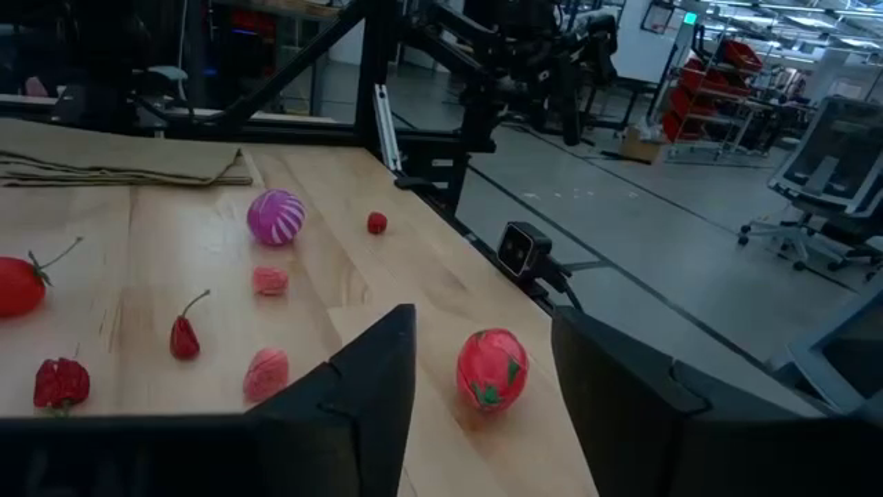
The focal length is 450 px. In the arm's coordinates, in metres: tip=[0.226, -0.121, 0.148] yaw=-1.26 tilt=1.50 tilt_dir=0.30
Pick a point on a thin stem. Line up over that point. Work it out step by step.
Thin stem: at (77, 240)
Going straight down, the gripper lands: below the image
Offset right in the image ≈ -0.299 m
Offset up in the image ≈ 0.254 m
Image right, in the arm's axes = (cos(yaw), sin(yaw)) = (cos(-1.26), sin(-1.26)) = (0.306, -0.952)
Image up, in the arm's axes = (-sin(yaw), cos(yaw)) = (0.952, 0.306)
Move = offset right × image right + offset up × image up = -0.299 × (0.306, -0.952) + 0.254 × (0.952, 0.306) = (0.150, 0.362) m
Target = tip + move = (0.226, -0.121) + (0.150, 0.362) = (0.376, 0.241) m
Length of the move = √(0.150² + 0.362²) = 0.392 m
Lined up already (within 0.02 m)? 0.392 ≥ 0.02, so no
